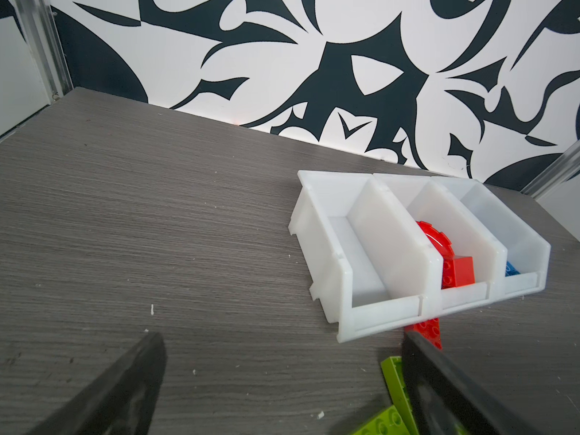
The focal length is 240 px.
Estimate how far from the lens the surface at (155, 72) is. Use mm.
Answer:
457
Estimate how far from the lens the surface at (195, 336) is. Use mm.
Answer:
230
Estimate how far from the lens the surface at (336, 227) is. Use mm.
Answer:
380
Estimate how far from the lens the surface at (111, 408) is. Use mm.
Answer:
72
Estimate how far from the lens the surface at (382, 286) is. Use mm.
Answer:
332
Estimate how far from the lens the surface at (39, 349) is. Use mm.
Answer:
190
